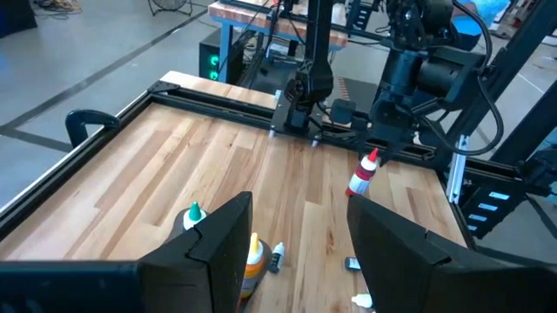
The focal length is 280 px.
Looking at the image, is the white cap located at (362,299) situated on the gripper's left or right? right
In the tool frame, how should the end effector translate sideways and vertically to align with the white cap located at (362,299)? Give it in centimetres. 10.6 cm to the right, then 26.8 cm down
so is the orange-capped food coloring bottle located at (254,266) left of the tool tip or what yes
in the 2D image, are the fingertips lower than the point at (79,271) no
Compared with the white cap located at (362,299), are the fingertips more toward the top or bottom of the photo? top
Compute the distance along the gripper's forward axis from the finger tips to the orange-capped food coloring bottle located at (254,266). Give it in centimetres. roughly 18.0 cm
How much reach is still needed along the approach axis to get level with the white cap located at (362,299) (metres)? roughly 0.209 m
